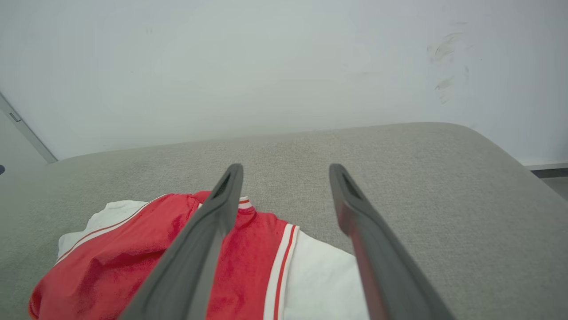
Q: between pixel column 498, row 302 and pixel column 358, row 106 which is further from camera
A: Pixel column 358, row 106
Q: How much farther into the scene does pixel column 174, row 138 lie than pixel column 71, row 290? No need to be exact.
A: 54 cm
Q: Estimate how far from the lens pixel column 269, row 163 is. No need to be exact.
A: 39 cm
